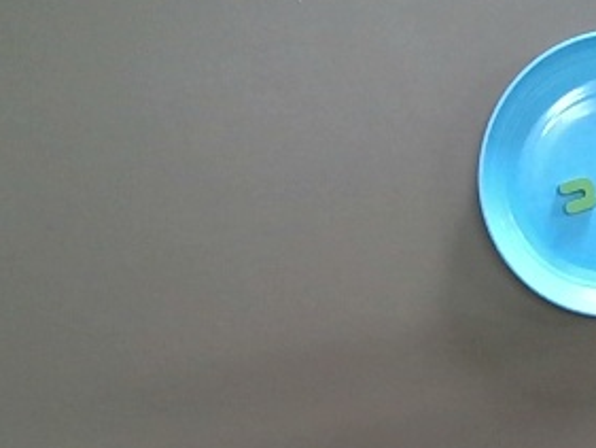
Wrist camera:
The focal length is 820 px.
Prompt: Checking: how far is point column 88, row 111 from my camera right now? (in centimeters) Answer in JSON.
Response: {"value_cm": 60.0}

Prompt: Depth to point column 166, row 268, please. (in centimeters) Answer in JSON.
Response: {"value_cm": 60.2}

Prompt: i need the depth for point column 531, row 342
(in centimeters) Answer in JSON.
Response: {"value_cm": 57.8}

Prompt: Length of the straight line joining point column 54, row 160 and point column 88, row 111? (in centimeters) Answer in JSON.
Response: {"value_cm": 4.1}

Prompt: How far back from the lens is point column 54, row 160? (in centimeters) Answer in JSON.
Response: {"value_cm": 60.4}

